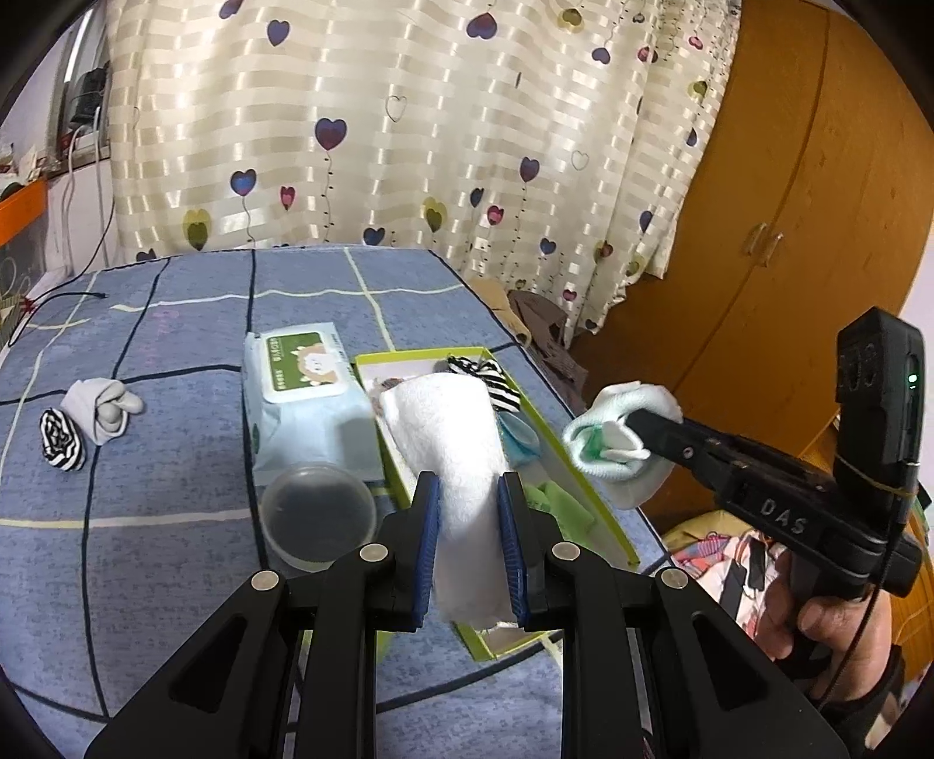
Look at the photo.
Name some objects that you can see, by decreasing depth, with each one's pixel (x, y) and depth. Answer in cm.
black white striped sock: [503, 397]; 33.5 cm
green cloth: [575, 522]; 28.2 cm
green shallow box: [606, 538]; 27.4 cm
blue wet wipes pack: [305, 402]; 22.6 cm
clear plastic cup: [312, 515]; 18.8 cm

